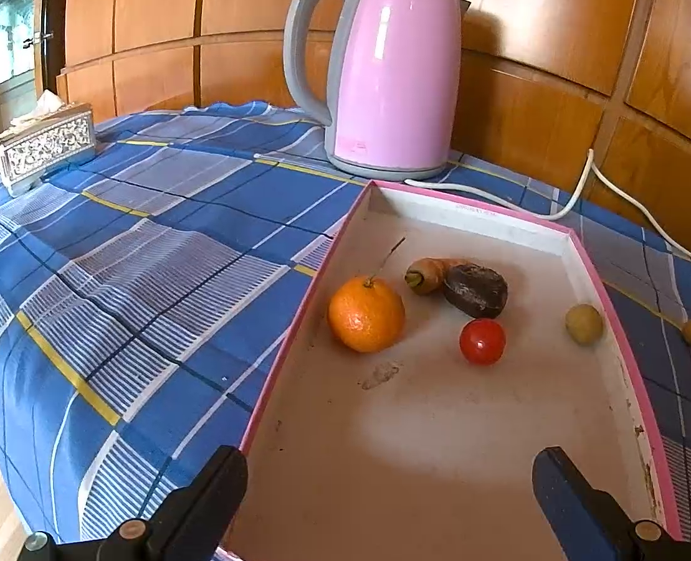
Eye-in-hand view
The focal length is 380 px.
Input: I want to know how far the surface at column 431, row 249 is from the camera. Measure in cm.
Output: 28.3
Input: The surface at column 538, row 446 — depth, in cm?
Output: 15.3
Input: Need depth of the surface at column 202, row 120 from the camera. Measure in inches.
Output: 23.7
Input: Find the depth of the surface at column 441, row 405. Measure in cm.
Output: 17.1
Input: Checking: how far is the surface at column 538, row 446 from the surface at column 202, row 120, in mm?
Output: 672
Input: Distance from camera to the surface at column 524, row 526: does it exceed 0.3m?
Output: No
